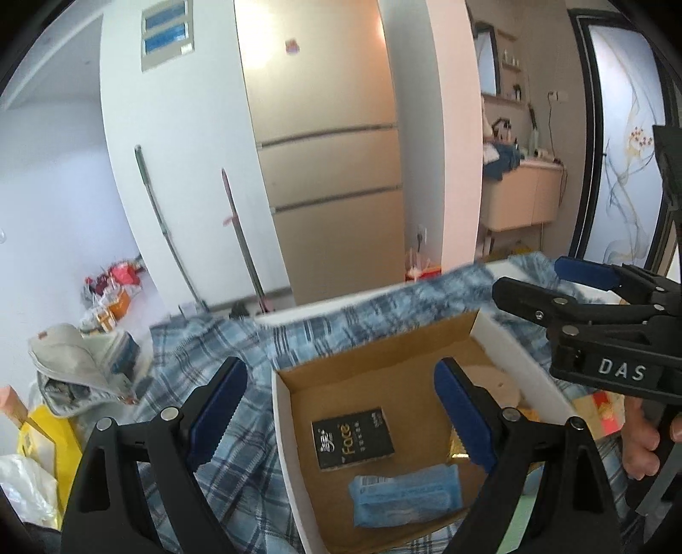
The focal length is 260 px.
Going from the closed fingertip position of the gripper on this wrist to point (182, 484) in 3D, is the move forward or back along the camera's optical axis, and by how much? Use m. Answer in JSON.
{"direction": "back", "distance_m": 0.089}

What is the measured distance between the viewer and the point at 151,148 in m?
1.00

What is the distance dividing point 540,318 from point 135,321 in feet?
7.78

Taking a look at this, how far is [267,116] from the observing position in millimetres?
721

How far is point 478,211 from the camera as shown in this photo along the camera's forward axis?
3.930 feet

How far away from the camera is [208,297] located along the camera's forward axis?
158.5 cm

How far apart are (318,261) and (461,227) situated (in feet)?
2.49

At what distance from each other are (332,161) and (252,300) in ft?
3.68

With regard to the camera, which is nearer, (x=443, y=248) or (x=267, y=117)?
(x=267, y=117)

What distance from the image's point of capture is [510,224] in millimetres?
1291

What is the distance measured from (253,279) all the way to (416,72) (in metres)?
1.33

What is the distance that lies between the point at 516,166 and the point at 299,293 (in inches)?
50.03

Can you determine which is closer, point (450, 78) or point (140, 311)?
point (450, 78)

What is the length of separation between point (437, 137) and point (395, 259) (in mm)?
619

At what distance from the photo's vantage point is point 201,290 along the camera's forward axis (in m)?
1.54

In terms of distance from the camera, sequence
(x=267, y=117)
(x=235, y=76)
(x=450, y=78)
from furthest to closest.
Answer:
(x=235, y=76)
(x=450, y=78)
(x=267, y=117)

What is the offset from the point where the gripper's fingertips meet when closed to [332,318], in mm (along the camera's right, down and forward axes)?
(-11, 8, 223)

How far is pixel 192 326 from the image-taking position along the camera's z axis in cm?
30.4

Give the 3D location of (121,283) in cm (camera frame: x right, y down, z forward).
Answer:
(-220.8, -4.0, 194.8)

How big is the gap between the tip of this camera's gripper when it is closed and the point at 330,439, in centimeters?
11.1

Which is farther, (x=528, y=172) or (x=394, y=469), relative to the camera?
(x=528, y=172)

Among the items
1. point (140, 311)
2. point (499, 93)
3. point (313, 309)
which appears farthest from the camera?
point (140, 311)

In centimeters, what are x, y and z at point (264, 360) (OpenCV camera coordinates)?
(-9.4, 9.0, 30.5)

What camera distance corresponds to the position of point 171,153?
1.06 m

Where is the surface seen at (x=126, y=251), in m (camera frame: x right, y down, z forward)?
(-2.652, -0.445, 2.422)

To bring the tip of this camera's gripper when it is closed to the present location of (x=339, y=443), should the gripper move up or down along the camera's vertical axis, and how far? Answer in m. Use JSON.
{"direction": "down", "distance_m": 0.094}

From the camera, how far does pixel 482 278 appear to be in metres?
0.39
